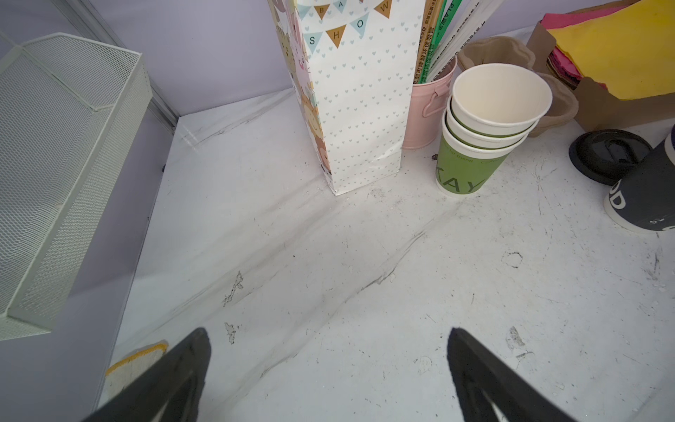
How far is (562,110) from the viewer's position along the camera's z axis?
1.107 ft

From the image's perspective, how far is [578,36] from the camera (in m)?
0.401

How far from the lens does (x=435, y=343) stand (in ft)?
0.886

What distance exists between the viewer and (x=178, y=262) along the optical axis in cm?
38.1

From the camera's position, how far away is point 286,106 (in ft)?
1.711

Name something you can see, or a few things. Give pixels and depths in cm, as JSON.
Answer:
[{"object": "black lid", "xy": [609, 153], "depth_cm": 32.3}, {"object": "white paper bag", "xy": [357, 92], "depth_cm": 25.4}]

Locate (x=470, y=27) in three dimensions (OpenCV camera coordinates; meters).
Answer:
(0.175, -0.210, 0.296)

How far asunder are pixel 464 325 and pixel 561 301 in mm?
110

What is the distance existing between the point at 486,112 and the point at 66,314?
57.1 centimetres

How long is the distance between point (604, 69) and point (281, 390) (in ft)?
2.032

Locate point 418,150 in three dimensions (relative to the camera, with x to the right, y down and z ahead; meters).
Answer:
(0.148, -0.092, 0.403)

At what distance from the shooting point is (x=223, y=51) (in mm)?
503

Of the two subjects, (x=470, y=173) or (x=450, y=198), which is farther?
(x=450, y=198)

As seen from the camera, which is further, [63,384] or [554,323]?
[63,384]

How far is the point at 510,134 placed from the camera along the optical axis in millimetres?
231

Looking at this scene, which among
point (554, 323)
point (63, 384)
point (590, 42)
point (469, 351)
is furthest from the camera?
point (590, 42)

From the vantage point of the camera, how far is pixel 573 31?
1.343ft

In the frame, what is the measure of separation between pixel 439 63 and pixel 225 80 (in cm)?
45.9
